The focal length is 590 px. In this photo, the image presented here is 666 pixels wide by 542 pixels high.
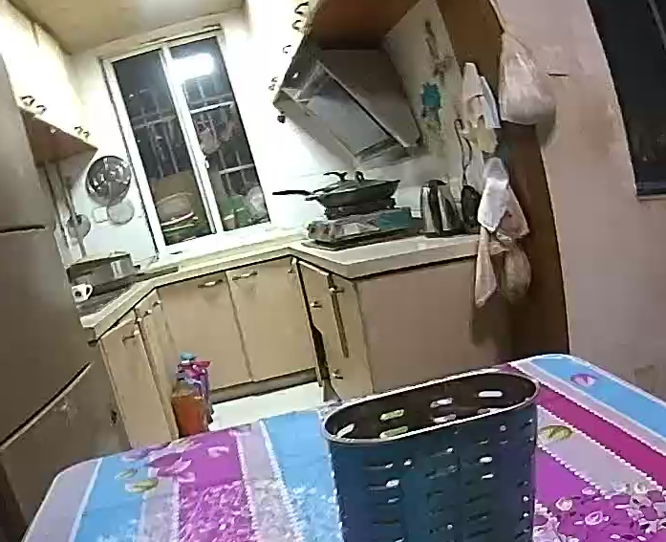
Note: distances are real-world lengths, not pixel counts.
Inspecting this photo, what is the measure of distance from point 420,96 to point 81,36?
2.084 metres

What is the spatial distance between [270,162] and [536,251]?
92.35 inches

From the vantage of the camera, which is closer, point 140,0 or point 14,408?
point 14,408

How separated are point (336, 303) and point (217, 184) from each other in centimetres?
187.5

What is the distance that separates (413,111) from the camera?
2.476 meters

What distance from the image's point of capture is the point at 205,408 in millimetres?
2853

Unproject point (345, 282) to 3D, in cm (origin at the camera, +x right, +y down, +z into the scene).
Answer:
(4.2, 3.7, 199.6)

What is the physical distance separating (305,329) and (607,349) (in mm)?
1921

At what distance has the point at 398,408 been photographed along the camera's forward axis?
16.41 inches

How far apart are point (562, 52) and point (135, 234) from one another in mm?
2751

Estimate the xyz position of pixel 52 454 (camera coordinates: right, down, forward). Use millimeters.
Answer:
(-516, 330, 957)

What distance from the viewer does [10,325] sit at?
3.109 feet

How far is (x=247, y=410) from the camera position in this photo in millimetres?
3119

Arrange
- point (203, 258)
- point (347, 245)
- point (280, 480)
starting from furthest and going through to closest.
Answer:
point (203, 258), point (347, 245), point (280, 480)

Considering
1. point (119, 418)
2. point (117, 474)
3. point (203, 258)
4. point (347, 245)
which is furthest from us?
point (203, 258)

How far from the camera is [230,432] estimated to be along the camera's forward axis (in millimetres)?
767

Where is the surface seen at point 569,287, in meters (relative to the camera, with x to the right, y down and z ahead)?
(0.710, 0.006, 1.664)

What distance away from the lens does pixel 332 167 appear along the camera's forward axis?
3642mm

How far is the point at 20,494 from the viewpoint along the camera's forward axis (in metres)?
0.812

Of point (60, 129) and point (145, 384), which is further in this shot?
point (60, 129)

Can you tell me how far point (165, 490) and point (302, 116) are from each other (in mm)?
3112

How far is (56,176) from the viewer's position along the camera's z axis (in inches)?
132.48

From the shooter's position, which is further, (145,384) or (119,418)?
(145,384)
